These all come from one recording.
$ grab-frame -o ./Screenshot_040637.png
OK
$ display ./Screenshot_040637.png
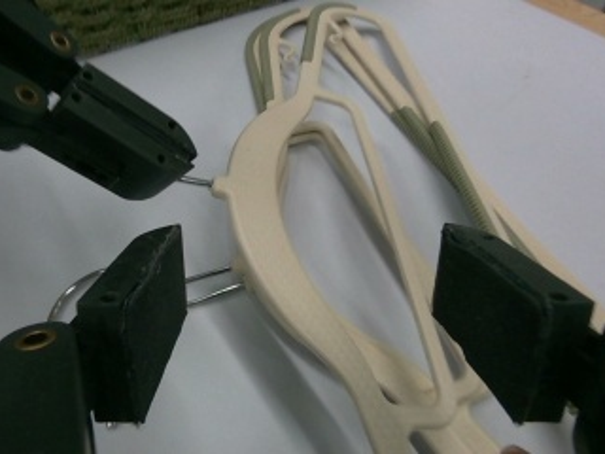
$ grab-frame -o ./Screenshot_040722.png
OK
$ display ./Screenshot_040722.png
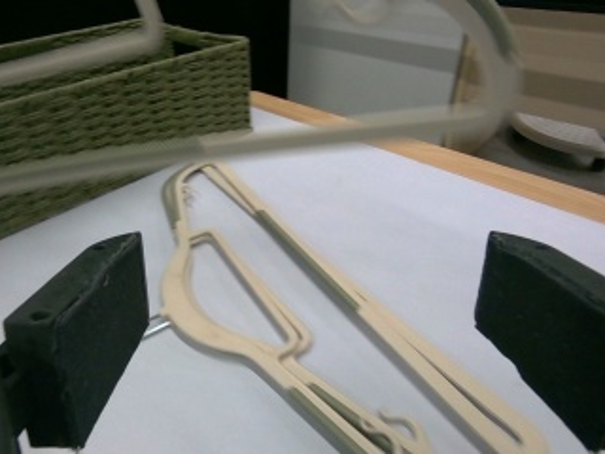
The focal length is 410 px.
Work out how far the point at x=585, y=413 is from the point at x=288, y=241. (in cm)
roughly 30.1 cm
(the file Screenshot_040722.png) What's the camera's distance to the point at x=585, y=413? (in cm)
roughly 7.3 cm
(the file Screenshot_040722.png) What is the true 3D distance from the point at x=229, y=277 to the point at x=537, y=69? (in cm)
roughly 134.5 cm
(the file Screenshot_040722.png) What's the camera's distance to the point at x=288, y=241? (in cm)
roughly 36.6 cm
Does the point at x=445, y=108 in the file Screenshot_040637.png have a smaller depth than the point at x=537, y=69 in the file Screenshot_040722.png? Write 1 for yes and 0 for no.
1
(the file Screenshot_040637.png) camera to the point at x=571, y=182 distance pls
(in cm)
roughly 22.8 cm
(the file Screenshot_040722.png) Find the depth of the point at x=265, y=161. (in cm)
roughly 49.7 cm
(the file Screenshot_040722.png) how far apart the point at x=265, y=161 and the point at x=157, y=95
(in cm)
roughly 14.3 cm
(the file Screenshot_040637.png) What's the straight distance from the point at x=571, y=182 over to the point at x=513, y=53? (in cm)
roughly 12.9 cm
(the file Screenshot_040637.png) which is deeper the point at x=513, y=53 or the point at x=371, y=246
the point at x=513, y=53
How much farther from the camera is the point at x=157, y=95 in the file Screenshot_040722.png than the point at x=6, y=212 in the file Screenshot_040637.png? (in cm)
25.2 cm
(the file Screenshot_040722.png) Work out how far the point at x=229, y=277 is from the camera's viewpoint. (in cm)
roughly 33.6 cm
